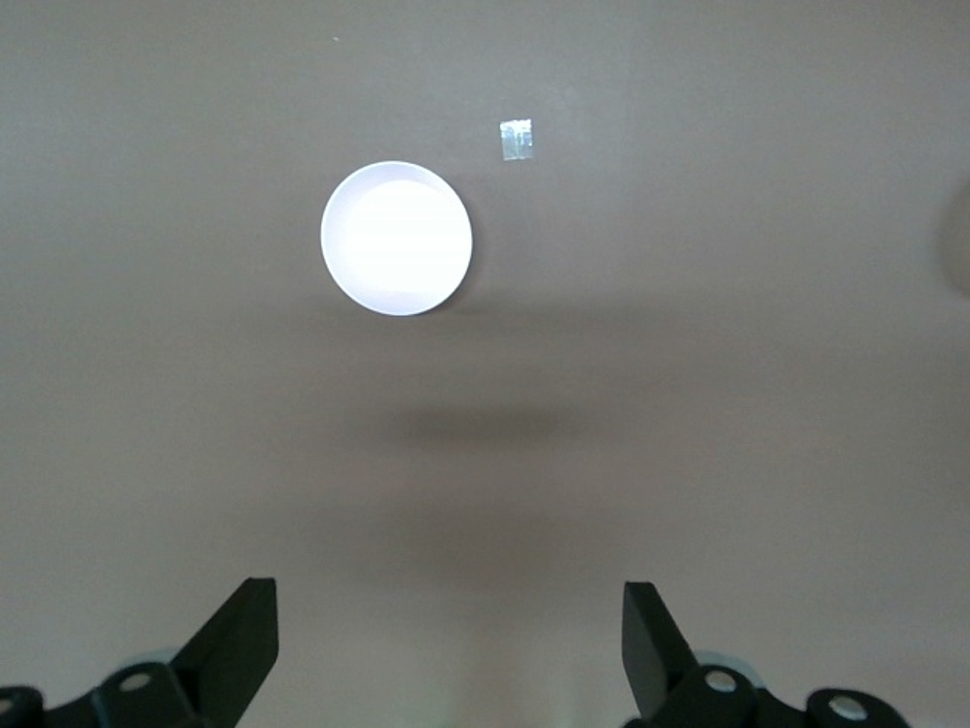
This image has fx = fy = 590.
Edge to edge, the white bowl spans 122 millimeters.
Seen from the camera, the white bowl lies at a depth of 491 millimeters.
